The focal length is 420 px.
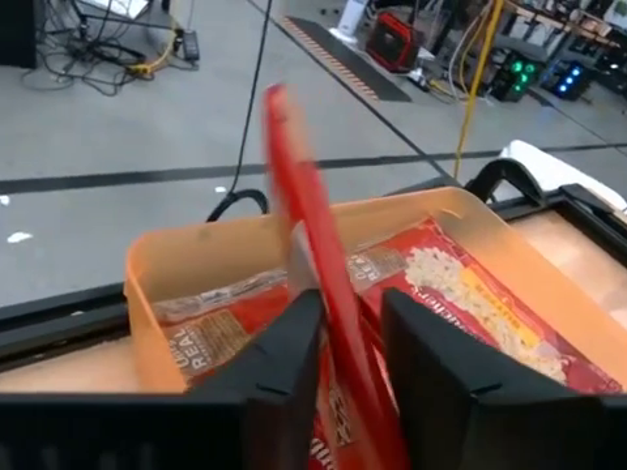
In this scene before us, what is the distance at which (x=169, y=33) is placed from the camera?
2594mm

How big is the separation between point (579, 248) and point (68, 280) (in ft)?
4.047

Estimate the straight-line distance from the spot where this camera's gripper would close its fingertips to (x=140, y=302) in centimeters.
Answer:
8.1

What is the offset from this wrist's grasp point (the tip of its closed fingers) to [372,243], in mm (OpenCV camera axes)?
(27, -15, 155)

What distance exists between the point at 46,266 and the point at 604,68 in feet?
18.701

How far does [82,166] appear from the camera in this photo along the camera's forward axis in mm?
1562

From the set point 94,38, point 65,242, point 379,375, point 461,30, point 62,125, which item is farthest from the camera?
point 461,30

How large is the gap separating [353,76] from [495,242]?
3363mm

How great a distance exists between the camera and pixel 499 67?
4.230 m

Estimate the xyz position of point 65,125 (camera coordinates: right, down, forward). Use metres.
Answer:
(-1.001, -0.441, 1.698)

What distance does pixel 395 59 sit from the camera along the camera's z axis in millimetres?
3766

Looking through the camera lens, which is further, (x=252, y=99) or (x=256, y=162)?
(x=252, y=99)

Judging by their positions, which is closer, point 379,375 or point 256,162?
point 379,375

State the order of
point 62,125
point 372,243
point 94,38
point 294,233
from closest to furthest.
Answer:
point 294,233
point 372,243
point 62,125
point 94,38

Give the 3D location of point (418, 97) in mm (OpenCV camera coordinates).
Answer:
(888, -1162, 3578)

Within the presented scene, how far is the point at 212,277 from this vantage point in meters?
0.203

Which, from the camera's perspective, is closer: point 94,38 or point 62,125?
point 62,125

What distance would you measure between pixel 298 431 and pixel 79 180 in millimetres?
1668

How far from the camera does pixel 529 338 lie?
0.811 ft

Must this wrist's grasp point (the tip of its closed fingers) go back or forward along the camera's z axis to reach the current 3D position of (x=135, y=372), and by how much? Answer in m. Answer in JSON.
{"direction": "forward", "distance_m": 0.085}

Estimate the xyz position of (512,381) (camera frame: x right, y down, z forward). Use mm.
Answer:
(29, 21, 60)

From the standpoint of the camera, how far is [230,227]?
199 mm

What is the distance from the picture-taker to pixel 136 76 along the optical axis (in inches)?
86.36

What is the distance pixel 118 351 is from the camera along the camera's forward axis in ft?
0.654

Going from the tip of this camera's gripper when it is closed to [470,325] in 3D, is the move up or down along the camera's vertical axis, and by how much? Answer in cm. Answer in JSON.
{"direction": "down", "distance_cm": 3.2}

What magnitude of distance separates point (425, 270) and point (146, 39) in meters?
2.698

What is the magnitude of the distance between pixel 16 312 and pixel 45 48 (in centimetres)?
243.6
